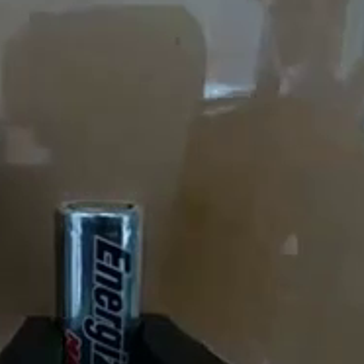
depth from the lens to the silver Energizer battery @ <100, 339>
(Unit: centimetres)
8.8 centimetres.
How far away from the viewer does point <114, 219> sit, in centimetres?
8.9 centimetres.
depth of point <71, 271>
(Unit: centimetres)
8.8 centimetres.
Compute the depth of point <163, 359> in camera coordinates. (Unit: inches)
3.4 inches.
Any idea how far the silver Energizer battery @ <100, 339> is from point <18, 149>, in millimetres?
39 millimetres.
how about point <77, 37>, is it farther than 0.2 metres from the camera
No.
